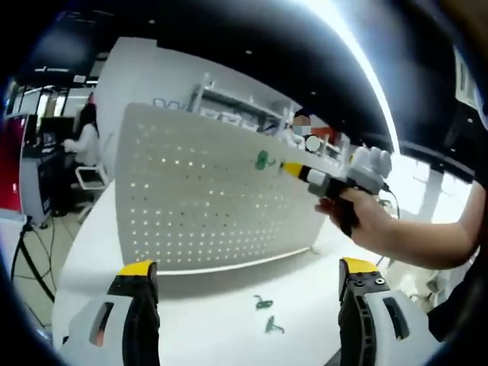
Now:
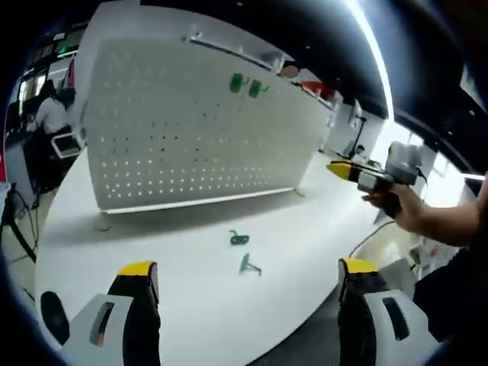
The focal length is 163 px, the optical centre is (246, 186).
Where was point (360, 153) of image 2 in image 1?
hidden
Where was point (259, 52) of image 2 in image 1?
[269, 102]
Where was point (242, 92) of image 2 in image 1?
[266, 166]
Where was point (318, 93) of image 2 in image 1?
[326, 139]
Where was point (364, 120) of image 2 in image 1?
hidden
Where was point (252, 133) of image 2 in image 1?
[274, 203]
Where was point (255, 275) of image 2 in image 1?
[278, 334]
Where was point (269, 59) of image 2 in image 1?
[279, 108]
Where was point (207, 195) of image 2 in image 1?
[228, 258]
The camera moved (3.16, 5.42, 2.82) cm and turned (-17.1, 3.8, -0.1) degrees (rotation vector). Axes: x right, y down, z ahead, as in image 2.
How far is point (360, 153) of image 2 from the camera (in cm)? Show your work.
In image 1: hidden, so can't triangulate
Depth ≈ 384.4 cm
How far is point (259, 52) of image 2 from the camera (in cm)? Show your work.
In image 1: (269, 102)
Lens distortion: too large to triangulate
Depth ≈ 246.1 cm
